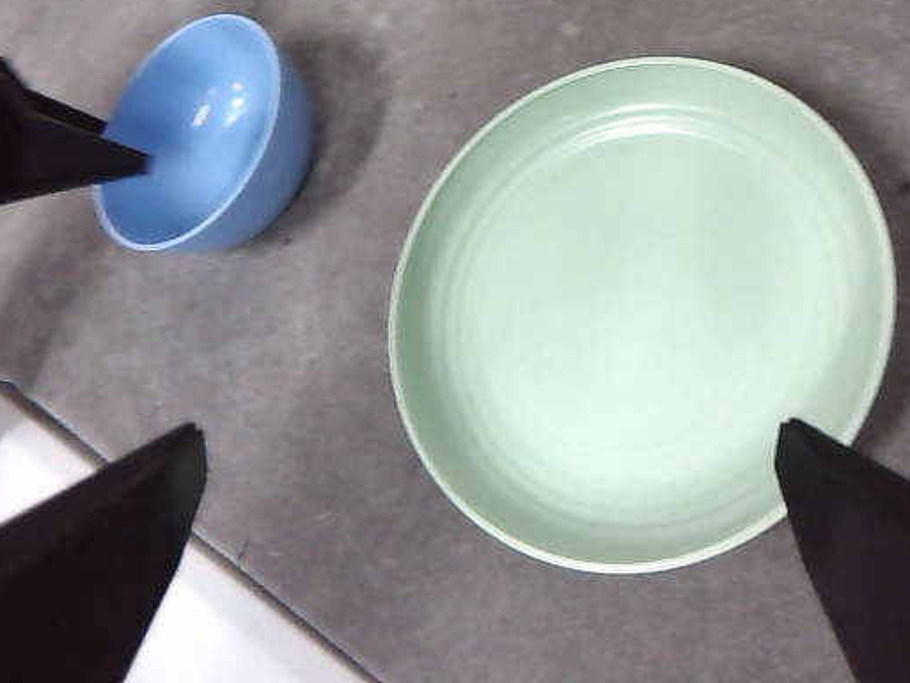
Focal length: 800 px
Which way is the bowl at (203, 132), left or right of the gripper jaws?
left
From the jaws, how far left or right is the plate at (637, 302) in inches? Use signs: + is right.
2.3
How far ahead of your fingertips is the bowl at (203, 132), counting only the way the gripper faces in inches?
14.8
